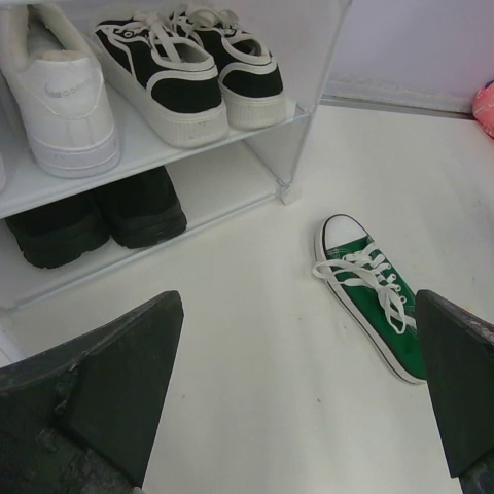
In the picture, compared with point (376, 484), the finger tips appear higher.
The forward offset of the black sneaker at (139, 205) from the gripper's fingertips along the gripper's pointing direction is 25.0 cm.
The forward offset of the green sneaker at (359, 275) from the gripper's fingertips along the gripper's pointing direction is 22.4 cm.
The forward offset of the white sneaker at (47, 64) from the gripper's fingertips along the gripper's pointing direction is 20.5 cm.
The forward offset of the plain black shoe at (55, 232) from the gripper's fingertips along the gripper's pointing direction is 20.0 cm.
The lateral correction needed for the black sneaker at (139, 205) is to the left.
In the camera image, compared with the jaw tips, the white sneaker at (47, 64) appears higher.
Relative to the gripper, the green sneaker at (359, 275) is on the right.
